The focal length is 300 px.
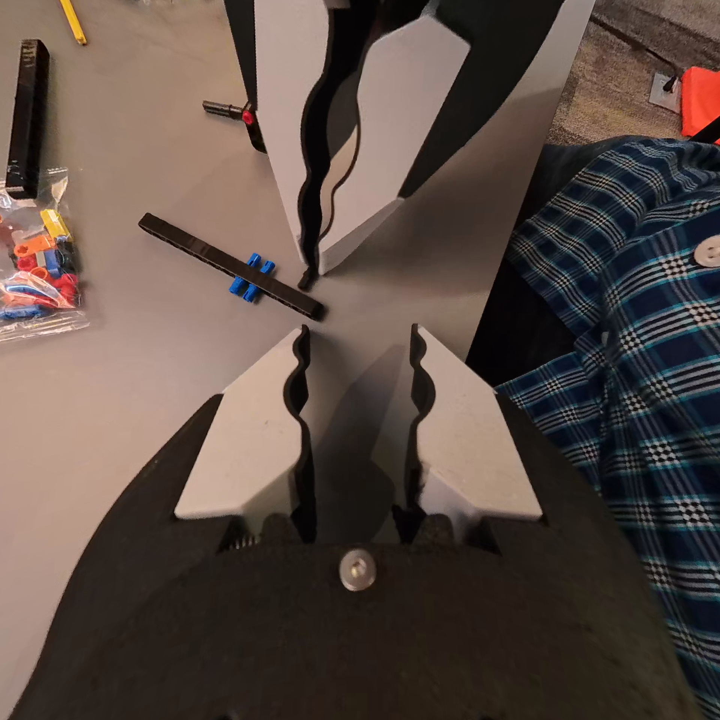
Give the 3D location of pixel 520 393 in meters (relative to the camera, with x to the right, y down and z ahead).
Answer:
(0.100, 0.021, 0.188)

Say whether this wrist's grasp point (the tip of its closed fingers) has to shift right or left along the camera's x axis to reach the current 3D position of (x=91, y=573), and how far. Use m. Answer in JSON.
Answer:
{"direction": "left", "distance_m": 0.047}

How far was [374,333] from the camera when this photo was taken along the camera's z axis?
15.8cm

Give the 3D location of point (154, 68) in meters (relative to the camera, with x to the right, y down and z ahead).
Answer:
(-0.121, -0.171, 0.178)

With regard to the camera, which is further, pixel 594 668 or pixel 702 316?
pixel 702 316

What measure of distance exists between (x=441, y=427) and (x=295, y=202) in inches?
4.16

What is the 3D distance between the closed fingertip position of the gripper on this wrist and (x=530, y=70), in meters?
0.214

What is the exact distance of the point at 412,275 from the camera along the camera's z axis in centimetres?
16.6

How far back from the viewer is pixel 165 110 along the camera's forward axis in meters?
0.173

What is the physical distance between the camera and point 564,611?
0.147ft

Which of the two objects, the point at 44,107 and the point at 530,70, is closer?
the point at 44,107

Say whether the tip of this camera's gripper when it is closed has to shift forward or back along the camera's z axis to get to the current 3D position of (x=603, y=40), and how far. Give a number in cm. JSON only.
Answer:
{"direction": "forward", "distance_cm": 104.8}

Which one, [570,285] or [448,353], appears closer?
[448,353]

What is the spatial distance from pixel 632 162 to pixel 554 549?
264mm

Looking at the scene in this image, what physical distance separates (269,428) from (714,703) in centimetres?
17.9

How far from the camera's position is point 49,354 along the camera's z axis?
5.63 inches

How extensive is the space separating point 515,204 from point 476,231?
31 millimetres

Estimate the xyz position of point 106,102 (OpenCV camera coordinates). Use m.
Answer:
(-0.143, -0.146, 0.171)

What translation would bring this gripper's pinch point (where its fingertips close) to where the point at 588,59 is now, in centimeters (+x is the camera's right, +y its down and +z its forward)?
(88.7, -115.1, 102.0)

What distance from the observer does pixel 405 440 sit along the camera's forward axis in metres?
0.149

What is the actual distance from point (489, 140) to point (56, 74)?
254mm

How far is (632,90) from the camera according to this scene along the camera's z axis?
1159mm

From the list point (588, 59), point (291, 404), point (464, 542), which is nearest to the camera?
point (464, 542)

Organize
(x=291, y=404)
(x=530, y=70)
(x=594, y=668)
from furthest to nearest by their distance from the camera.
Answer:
(x=530, y=70), (x=291, y=404), (x=594, y=668)

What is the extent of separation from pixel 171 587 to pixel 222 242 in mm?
157

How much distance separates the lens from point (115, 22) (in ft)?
0.595

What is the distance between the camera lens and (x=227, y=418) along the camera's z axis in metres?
0.083
